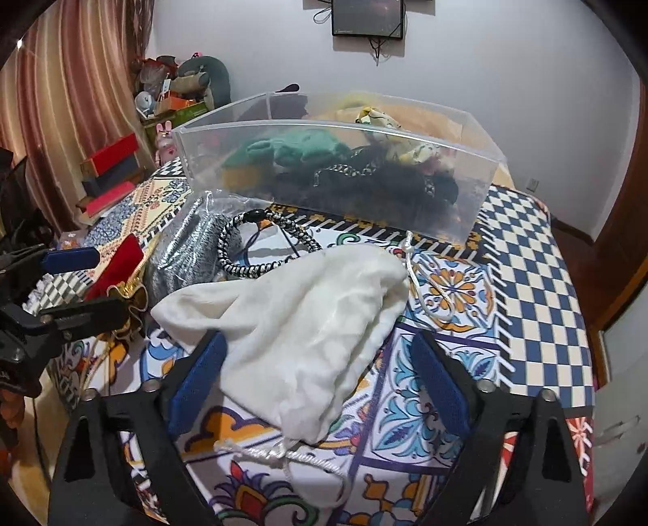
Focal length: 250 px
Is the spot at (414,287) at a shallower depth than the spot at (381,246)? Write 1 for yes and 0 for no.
1

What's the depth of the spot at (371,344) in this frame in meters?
0.107

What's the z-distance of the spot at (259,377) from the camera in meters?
0.097

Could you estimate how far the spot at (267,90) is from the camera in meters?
1.352

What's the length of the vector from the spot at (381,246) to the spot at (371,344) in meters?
0.077

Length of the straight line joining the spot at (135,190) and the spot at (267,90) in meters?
1.529

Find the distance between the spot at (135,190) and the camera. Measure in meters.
0.276

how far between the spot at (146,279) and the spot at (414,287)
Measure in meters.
0.161

